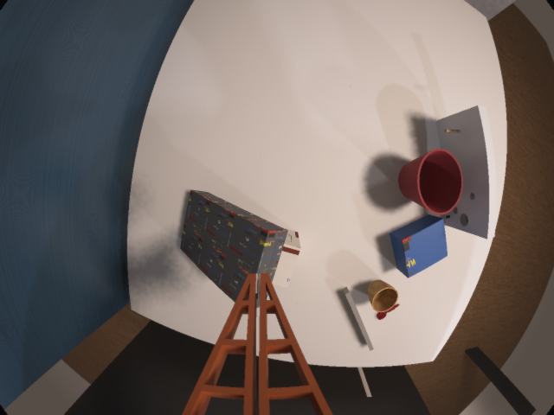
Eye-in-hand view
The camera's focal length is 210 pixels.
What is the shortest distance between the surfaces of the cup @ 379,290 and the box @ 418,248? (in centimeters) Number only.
2.6

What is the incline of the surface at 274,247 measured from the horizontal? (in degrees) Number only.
53

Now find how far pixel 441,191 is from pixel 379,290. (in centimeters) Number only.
18.2

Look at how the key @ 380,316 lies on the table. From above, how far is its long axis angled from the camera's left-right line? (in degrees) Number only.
29

